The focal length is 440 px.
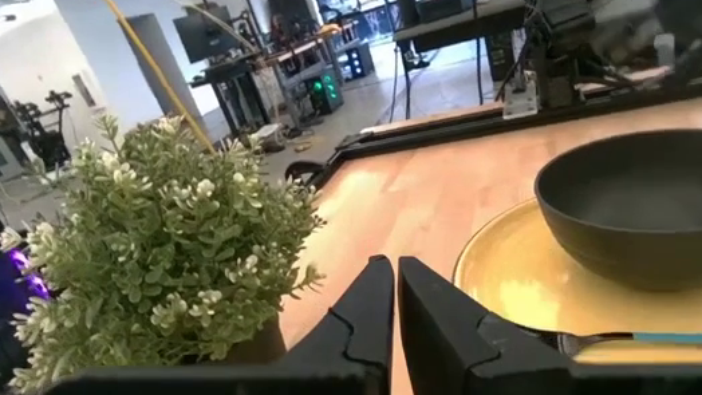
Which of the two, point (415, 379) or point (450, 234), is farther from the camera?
point (450, 234)

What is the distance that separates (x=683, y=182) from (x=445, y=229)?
0.689ft

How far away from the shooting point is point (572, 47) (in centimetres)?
58.1

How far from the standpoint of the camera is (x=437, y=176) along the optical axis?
58.6 cm

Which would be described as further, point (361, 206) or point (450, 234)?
point (361, 206)

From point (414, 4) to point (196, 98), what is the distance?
3877 millimetres

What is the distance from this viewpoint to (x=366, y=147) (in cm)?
75.4

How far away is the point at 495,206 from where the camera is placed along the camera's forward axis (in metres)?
0.470

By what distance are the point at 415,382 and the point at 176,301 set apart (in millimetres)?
149

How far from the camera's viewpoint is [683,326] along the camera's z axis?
0.843 feet

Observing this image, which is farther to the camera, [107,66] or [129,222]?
[107,66]

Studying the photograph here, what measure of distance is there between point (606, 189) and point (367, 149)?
1.476ft

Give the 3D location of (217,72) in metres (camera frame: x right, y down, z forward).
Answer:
(-1.312, -1.227, 4.300)

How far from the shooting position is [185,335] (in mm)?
233

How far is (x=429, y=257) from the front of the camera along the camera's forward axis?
423mm

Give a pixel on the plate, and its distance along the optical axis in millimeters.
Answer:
(509, 275), 347 millimeters

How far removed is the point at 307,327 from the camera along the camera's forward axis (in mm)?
385

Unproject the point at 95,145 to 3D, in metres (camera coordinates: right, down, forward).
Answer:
(-0.145, -0.030, 0.248)
